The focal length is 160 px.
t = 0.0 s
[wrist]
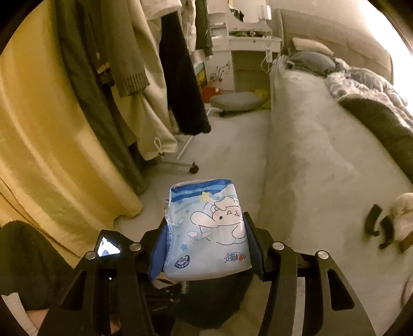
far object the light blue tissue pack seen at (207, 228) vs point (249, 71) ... Point (249, 71).
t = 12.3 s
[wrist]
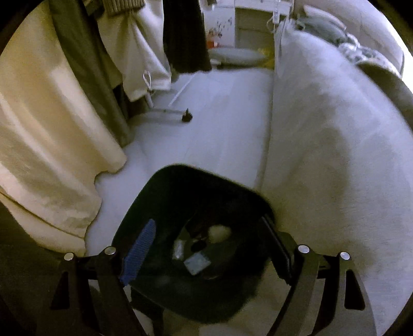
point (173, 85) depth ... 87.4 cm.
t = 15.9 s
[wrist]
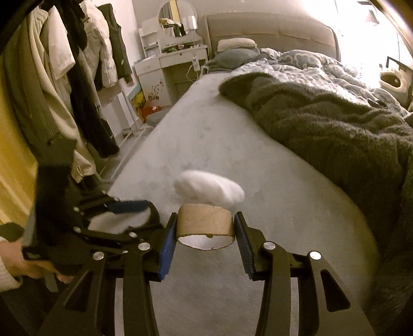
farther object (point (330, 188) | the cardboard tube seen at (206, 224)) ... Point (330, 188).
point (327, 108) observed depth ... 23.2 cm.
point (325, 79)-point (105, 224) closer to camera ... Point (105, 224).
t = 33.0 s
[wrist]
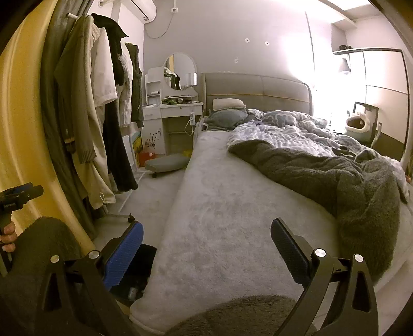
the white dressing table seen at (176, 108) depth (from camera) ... 170.6 cm.
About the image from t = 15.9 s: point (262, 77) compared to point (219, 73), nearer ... Point (262, 77).
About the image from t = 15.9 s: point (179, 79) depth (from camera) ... 156.2 cm.
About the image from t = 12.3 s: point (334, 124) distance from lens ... 15.1 cm.
